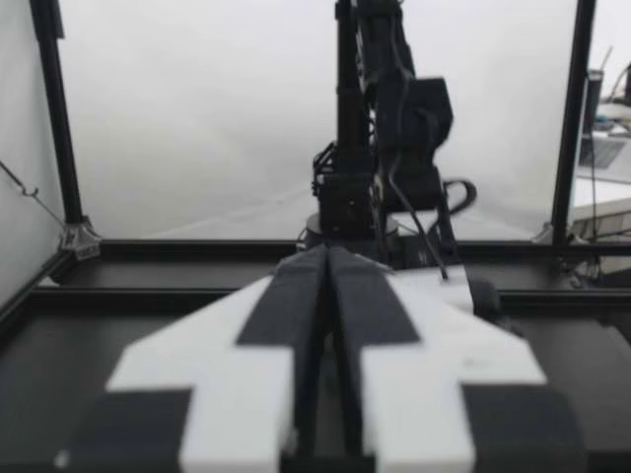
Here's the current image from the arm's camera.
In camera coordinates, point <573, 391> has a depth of 0.618 metres.
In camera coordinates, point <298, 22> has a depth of 0.894 metres.
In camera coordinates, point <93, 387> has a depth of 0.631 metres.
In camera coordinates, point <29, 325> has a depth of 0.747 metres.
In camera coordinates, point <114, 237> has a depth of 0.983 metres.
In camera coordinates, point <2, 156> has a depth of 0.765 metres.
